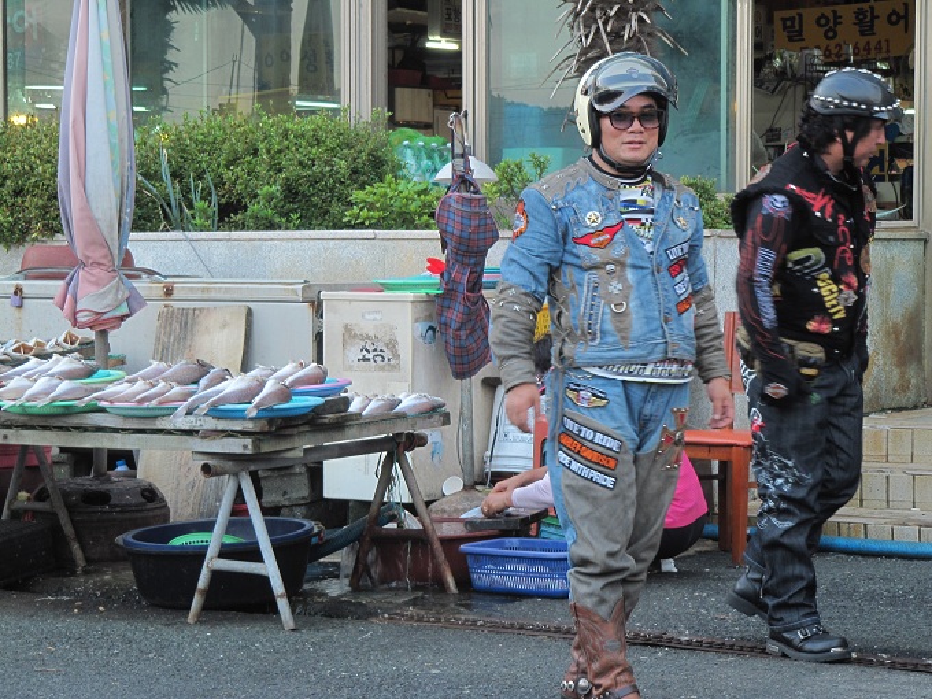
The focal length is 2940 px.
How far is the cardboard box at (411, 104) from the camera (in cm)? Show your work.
Opposite edges: (393, 106), (433, 106)
Actual span ≈ 32.1 cm
Apparent span = 433 - 393 = 40 px
Depth = focal length · actual span / apparent span = 2940 · 32.1 / 40 = 2359.3 cm
